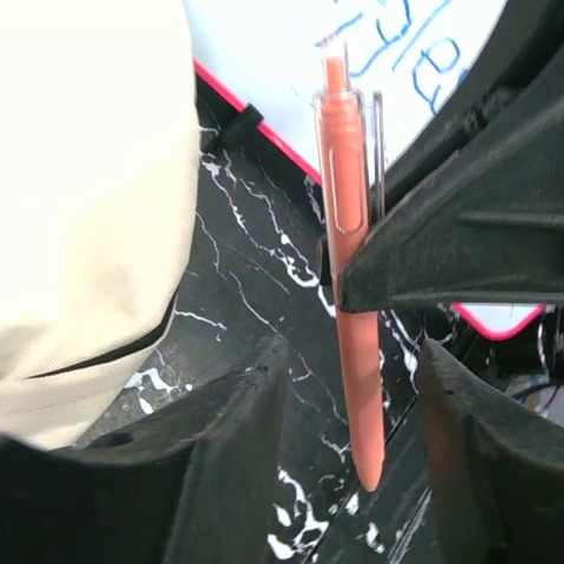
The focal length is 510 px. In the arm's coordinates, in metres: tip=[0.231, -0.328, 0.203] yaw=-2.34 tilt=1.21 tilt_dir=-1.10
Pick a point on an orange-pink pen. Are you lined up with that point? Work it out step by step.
Orange-pink pen: at (337, 100)
Where the gripper would land if lowered vertically: (350, 347)
Gap right in the image ≈ -0.035 m
Gap up in the image ≈ 0.049 m
Image right, in the arm's axes = (cos(yaw), sin(yaw)) = (cos(-2.34), sin(-2.34)) = (-0.696, -0.718)
Image up, in the arm's axes = (-sin(yaw), cos(yaw)) = (0.718, -0.696)
Move = gap right × image right + gap up × image up = -0.035 × (-0.696, -0.718) + 0.049 × (0.718, -0.696) = (0.060, -0.009) m
Goal = tip + move = (0.231, -0.328) + (0.060, -0.009) = (0.291, -0.337) m
Length of the move = √(0.060² + (-0.009)²) = 0.061 m
Lined up (within 0.02 m)? 0.061 ≥ 0.02, so no
